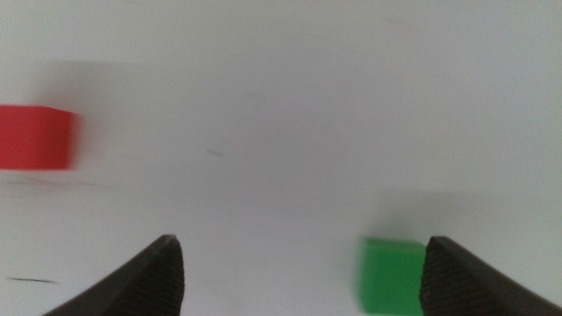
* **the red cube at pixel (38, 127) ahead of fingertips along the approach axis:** 20 cm
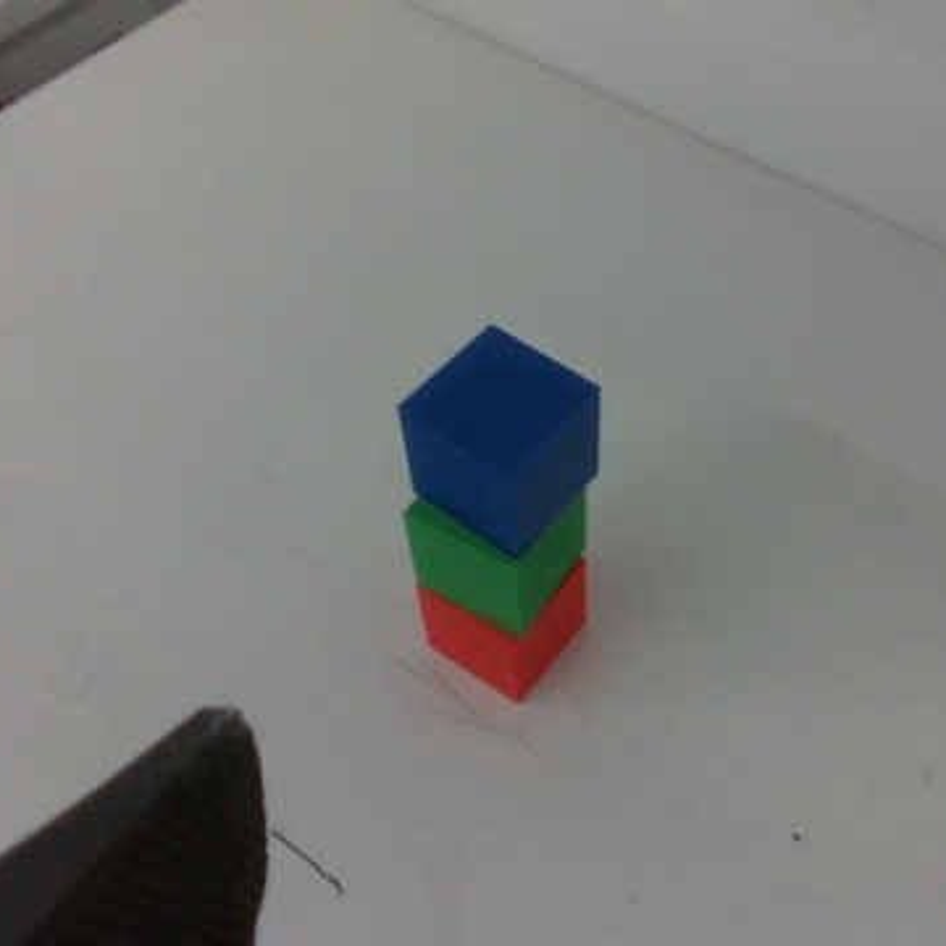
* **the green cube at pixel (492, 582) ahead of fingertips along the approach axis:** 30 cm
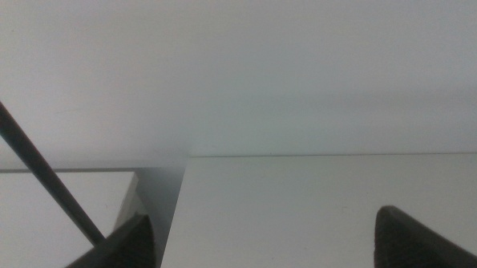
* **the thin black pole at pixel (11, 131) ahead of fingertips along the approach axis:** 22 cm
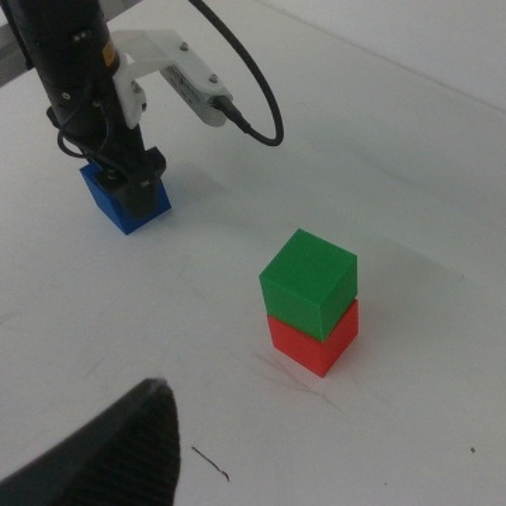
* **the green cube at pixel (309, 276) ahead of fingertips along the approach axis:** 30 cm
